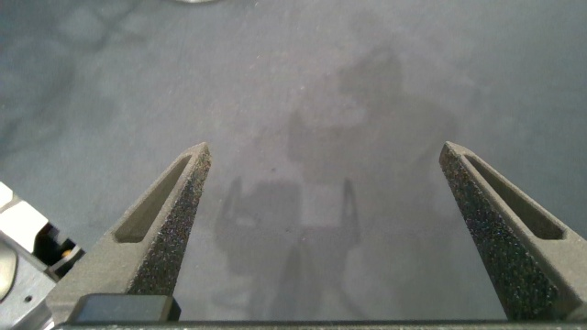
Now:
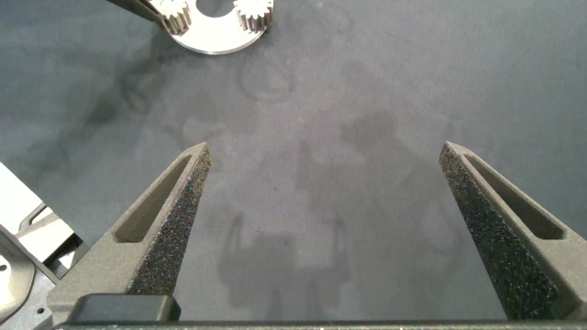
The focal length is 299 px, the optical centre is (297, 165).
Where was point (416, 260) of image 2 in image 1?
[431, 246]
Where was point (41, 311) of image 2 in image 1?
[29, 299]
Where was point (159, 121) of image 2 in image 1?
[133, 91]
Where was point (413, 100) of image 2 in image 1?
[435, 60]
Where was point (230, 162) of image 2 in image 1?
[221, 139]
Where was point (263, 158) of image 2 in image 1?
[259, 133]
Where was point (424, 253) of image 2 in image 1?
[439, 238]
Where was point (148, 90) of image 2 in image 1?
[117, 52]
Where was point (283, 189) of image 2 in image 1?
[283, 169]
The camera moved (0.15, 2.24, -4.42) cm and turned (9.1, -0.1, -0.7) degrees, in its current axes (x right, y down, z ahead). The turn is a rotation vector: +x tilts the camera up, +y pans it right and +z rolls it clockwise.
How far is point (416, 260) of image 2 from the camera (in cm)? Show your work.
Match in image 1: (431, 246)
Lens distortion: small
With the camera's turn undone = (431, 246) rotated by (-9.1, 0.1, 0.7) degrees = (438, 302)
Shift in y = 302 - 260 = 42 px
Pixels from centre = 302 - 165 = 137 px
Depth = (focal length * move down - pixels from centre * move ahead) / shift = (299 * 2.24 - 137 * (-4.42)) / 42 = (669.76 - (-605.54)) / 42 = 1275.3 / 42 = 30.4 cm
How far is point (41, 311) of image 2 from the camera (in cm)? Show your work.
Match in image 1: (29, 299)
Lens distortion: small
With the camera's turn undone = (29, 299) rotated by (-9.1, 0.1, 0.7) degrees = (4, 357)
Shift in y = 357 - 311 = 46 px
Pixels from centre = 357 - 165 = 192 px
Depth = (focal length * move down - pixels from centre * move ahead) / shift = (299 * 2.24 - 192 * (-4.42)) / 46 = (669.76 - (-848.64)) / 46 = 1518.4 / 46 = 33.0 cm
